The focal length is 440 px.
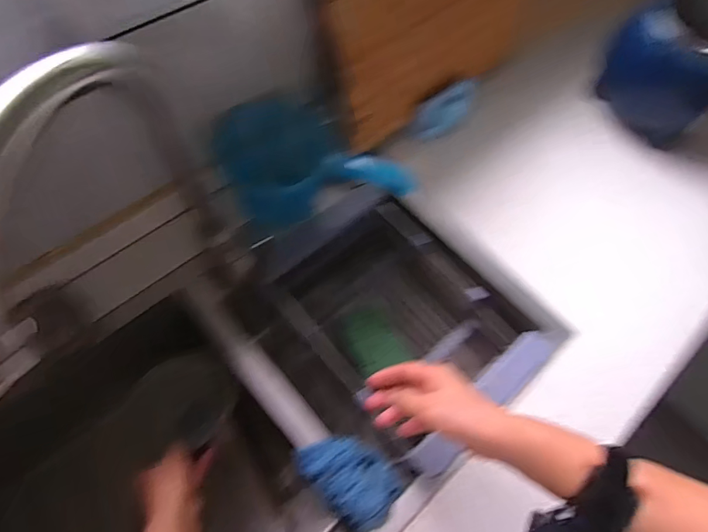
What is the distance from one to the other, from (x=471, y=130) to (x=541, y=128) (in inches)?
4.42

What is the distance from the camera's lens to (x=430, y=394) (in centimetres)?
40.5

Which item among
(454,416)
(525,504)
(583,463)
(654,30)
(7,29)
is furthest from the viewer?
(654,30)

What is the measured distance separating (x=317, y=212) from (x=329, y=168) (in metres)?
0.102

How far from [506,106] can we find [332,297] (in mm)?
437

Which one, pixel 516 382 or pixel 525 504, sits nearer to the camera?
pixel 525 504

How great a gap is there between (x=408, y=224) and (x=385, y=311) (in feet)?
0.445

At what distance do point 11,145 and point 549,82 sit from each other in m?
0.724

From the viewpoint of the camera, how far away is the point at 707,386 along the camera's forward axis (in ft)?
4.063

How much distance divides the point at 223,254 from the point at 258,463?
0.330m

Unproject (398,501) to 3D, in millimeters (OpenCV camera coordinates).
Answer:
(48, 256, 481)

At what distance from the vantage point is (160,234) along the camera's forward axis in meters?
0.541

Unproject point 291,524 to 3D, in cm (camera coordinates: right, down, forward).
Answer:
(-8.9, 36.7, 62.8)

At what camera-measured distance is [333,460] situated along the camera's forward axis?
19.05 inches

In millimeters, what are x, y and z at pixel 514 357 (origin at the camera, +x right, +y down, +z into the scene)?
(209, 119, 576)

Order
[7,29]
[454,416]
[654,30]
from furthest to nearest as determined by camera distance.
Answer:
[654,30], [7,29], [454,416]

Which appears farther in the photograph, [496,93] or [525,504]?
[496,93]

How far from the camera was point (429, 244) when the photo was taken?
0.626 metres

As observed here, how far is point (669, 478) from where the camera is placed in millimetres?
313

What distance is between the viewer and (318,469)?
475 millimetres

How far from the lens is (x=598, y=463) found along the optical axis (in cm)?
32.8

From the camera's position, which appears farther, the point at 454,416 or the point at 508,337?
the point at 508,337

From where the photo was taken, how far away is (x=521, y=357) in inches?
22.44
